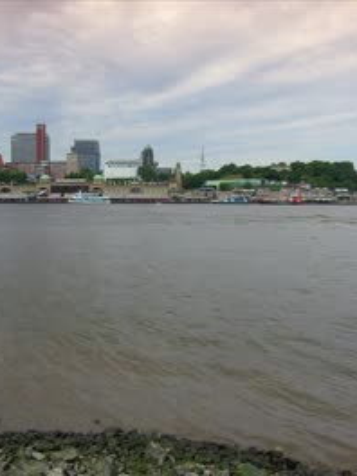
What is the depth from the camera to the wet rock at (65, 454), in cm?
750.4
